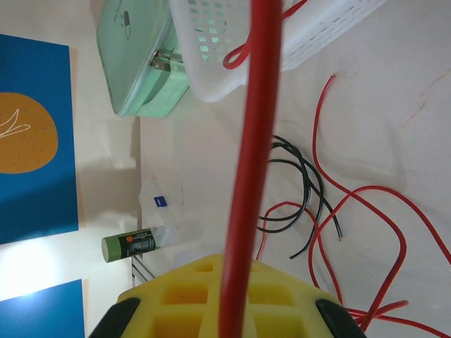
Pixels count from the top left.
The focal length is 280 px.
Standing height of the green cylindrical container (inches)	4.2
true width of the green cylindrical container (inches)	1.9
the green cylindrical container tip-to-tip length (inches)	3.9
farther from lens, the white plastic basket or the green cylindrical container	green cylindrical container
